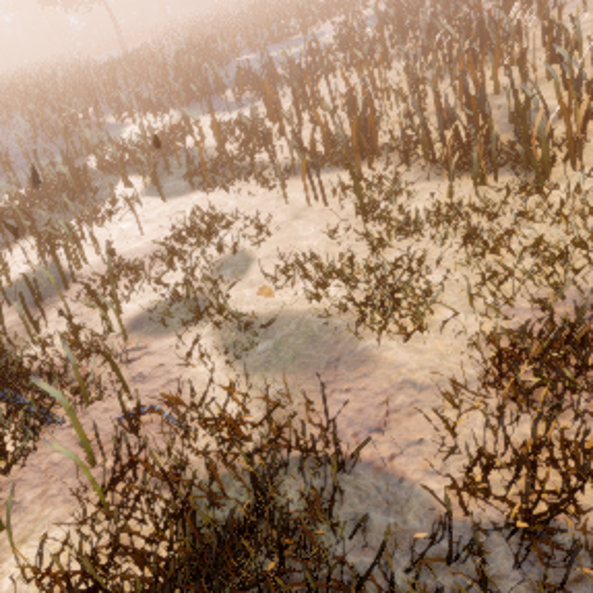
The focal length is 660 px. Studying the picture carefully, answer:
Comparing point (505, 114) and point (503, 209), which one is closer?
point (503, 209)

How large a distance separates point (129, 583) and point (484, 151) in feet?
27.6

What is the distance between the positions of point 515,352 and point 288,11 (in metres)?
31.3

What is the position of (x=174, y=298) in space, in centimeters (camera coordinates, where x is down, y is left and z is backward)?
(1, 176, -924)

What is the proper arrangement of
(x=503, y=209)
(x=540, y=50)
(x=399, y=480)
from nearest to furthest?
(x=399, y=480) → (x=503, y=209) → (x=540, y=50)

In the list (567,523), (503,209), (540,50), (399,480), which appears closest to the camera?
(567,523)

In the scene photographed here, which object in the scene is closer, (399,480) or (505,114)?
(399,480)

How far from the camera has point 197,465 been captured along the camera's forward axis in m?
6.18

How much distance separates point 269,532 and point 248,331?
305 centimetres

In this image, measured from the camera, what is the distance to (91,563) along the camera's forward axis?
523 centimetres

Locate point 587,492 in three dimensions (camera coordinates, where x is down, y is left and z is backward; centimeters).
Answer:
(129, -190, -517)

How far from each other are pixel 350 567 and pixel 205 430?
2.12 meters

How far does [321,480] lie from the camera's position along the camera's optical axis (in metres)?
5.75

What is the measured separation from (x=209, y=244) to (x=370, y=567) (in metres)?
6.76

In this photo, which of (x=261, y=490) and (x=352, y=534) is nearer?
(x=352, y=534)

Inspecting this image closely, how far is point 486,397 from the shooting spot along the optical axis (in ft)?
20.2

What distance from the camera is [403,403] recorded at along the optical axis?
638 centimetres

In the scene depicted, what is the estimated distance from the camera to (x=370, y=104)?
523 inches

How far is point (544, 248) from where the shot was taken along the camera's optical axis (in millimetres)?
8023

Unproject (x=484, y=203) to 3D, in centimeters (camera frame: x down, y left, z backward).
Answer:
(-128, -238, -928)

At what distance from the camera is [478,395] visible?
6145mm

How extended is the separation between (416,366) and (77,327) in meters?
4.39

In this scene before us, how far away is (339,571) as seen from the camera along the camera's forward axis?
496 centimetres
